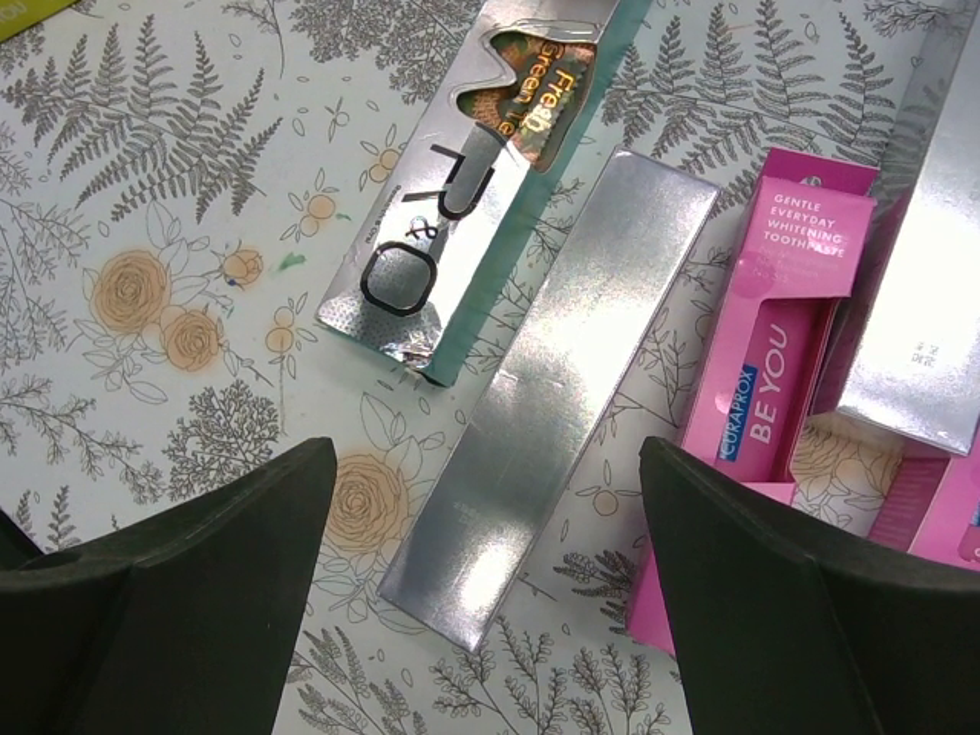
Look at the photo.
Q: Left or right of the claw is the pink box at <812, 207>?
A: right
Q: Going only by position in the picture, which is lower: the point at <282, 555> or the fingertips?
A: the point at <282, 555>
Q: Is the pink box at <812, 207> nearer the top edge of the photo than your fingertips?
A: yes
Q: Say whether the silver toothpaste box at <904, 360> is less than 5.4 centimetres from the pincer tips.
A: no
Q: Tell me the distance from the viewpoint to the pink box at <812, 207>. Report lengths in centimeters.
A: roughly 19.5 centimetres
